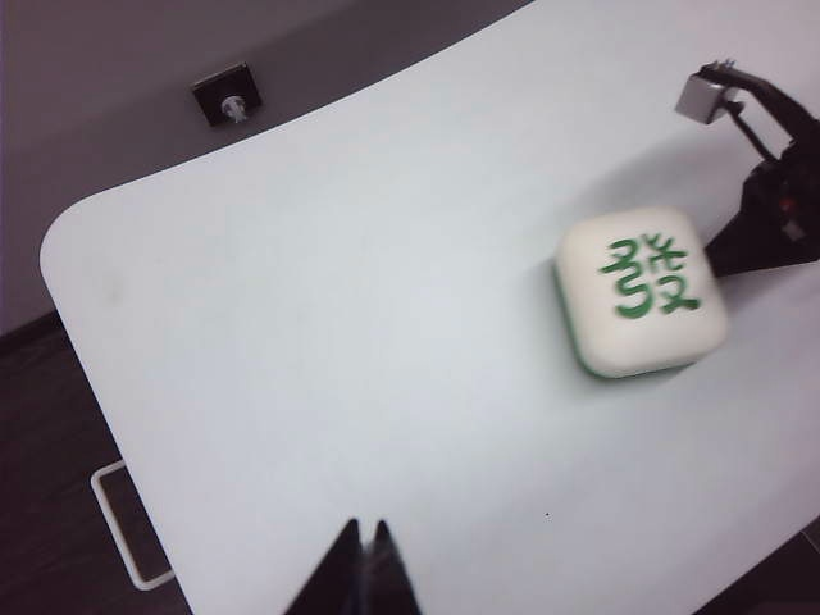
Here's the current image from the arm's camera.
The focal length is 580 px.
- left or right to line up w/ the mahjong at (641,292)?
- right
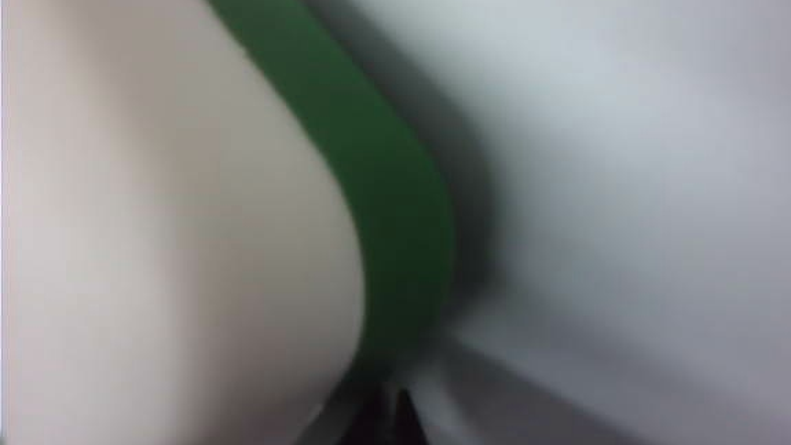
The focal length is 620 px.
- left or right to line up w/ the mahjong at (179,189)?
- left
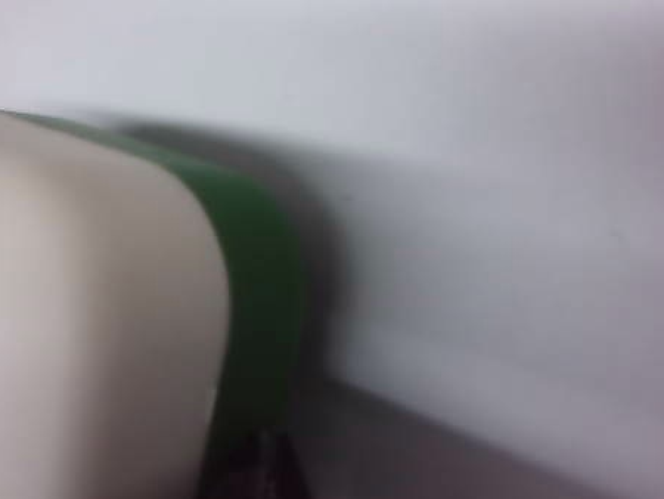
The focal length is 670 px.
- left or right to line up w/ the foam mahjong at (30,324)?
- left
